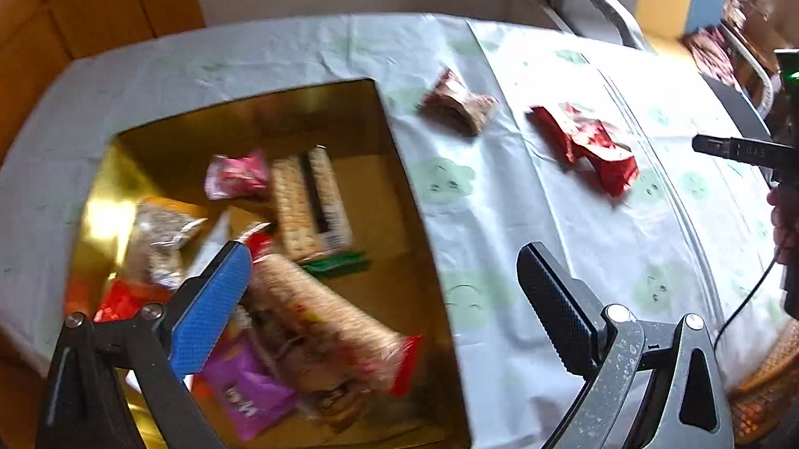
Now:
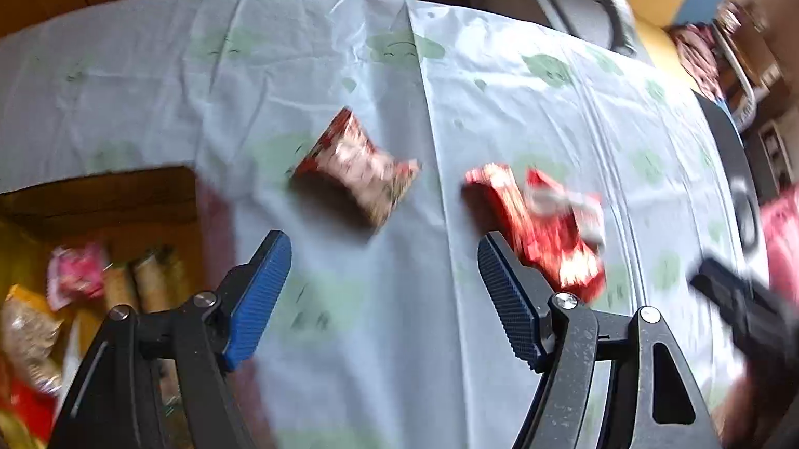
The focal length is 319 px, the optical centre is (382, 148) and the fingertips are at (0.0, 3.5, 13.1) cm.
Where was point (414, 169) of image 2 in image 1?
[494, 101]
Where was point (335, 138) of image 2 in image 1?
[444, 81]
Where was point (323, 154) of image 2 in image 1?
[439, 89]
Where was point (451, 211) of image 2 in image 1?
[521, 125]
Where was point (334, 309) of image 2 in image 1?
[458, 179]
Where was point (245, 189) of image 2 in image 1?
[391, 114]
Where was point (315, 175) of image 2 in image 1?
[436, 101]
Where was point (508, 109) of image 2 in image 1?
[547, 76]
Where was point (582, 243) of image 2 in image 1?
[614, 144]
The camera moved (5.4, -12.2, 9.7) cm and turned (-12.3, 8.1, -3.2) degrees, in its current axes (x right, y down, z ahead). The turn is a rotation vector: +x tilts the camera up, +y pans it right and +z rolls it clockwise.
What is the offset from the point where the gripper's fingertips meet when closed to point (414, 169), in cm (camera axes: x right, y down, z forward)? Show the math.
Same point in image 1: (494, 101)
Lens distortion: small
Without the rotation = (494, 101) rotated by (12.3, -8.1, 3.2) degrees = (454, 36)
Disparity in y = 36 − 169 = -133 px
Pixels from centre = 36 − 148 = -112 px
Depth = (focal length × move down − pixels from centre × move ahead) / disparity = (319 × (-12.2) − (-112) × 9.7) / (-133) = (-3891.8 − (-1086.4)) / (-133) = -2805.4 / (-133) = 21.1 cm
Right of the camera = (x − centre x) × depth / focal length = (414 − 382) × 21.1 / 319 = 2.1 cm
Down from the camera = (y − centre y) × depth / focal length = (169 − 148) × 21.1 / 319 = 1.4 cm
From the fingertips = (right, down, depth) − fingertips = (2.1, 1.4, 21.1) − (0.0, 3.5, 13.1) = (2.1, -2.1, 8.0) cm
Would the fingertips close on that exact spot? no
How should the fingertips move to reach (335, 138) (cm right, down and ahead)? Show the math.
Same point in image 1: (444, 81)
Lens distortion: small
Without the rotation = (444, 81) rotated by (12.3, -8.1, 3.2) degrees = (407, 9)
Disparity in y = 9 − 138 = -129 px
Pixels from centre = 9 − 148 = -139 px
Depth = (focal length × move down − pixels from centre × move ahead) / disparity = (319 × (-12.2) − (-139) × 9.7) / (-129) = (-3891.8 − (-1348.3)) / (-129) = -2543.5 / (-129) = 19.7 cm
Right of the camera = (x − centre x) × depth / focal length = (335 − 382) × 19.7 / 319 = -2.9 cm
Down from the camera = (y − centre y) × depth / focal length = (138 − 148) × 19.7 / 319 = -0.6 cm
From the fingertips = (right, down, depth) − fingertips = (-2.9, -0.6, 19.7) − (0.0, 3.5, 13.1) = (-2.9, -4.1, 6.6) cm
Would the fingertips close on that exact spot? no
